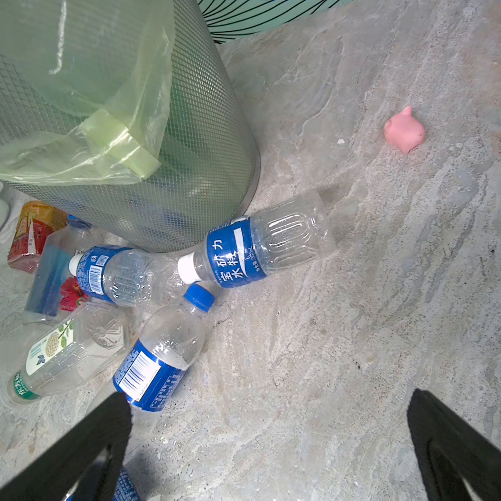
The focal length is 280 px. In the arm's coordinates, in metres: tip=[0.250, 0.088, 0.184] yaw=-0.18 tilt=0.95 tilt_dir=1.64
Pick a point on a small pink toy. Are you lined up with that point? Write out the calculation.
Small pink toy: pixel (405, 131)
Where the gripper would land, going straight down: (331, 396)
Gap right in the image ≈ 0.101 m
Gap up in the image ≈ 0.231 m
Image right, in the arm's axes = (cos(yaw), sin(yaw)) = (cos(-0.18), sin(-0.18)) = (0.984, -0.179)
Image up, in the arm's axes = (-sin(yaw), cos(yaw)) = (0.179, 0.984)
Move = gap right × image right + gap up × image up = 0.101 × (0.984, -0.179) + 0.231 × (0.179, 0.984) = (0.141, 0.209) m
Goal = tip + move = (0.250, 0.088) + (0.141, 0.209) = (0.391, 0.297) m
Length of the move = √(0.141² + 0.209²) = 0.252 m
Lined up (within 0.02 m)? 0.252 ≥ 0.02, so no
